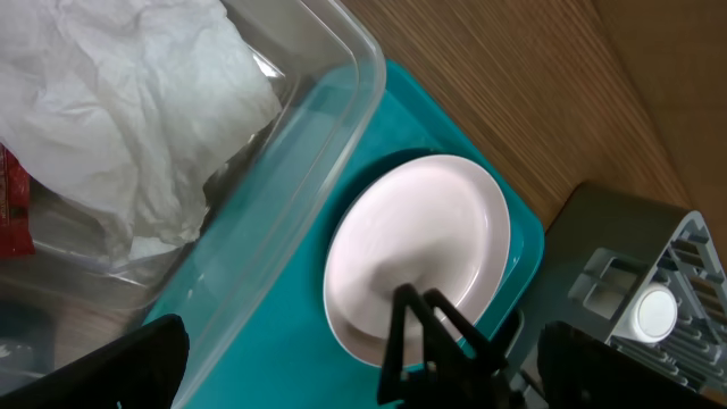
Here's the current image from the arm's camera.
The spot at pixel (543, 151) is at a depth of 37.4 centimeters.
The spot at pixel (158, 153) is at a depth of 18.2 centimeters.
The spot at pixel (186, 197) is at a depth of 20.5 centimeters.
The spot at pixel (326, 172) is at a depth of 15.3 centimeters.
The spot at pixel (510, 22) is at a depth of 31.4 centimeters.
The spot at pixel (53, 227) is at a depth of 20.0 centimeters.
